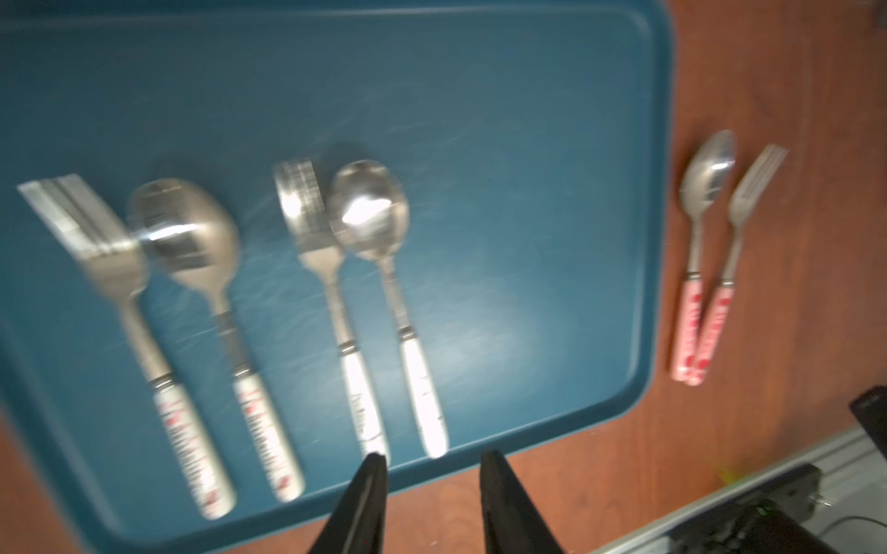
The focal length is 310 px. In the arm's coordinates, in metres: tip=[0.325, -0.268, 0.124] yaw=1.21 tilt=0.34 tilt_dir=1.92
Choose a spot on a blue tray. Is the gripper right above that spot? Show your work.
Blue tray: pixel (509, 105)
Going straight down, the gripper lands at: (395, 323)
Gap right in the image ≈ 0.069 m
Gap up in the image ≈ 0.119 m
Image right, in the arm's axes = (cos(yaw), sin(yaw)) = (cos(1.21), sin(1.21)) = (0.353, 0.936)
Image up, in the arm's axes = (-sin(yaw), cos(yaw)) = (-0.936, 0.353)
Move = gap right · image right + gap up · image up = 0.069 · (0.353, 0.936) + 0.119 · (-0.936, 0.353) = (-0.087, 0.107) m
Goal = tip + move = (0.325, -0.268) + (-0.087, 0.107) = (0.238, -0.161) m
Distance to move = √((-0.087)² + 0.107²) = 0.138 m
Lined up (within 0.02 m)? 0.138 ≥ 0.02, so no
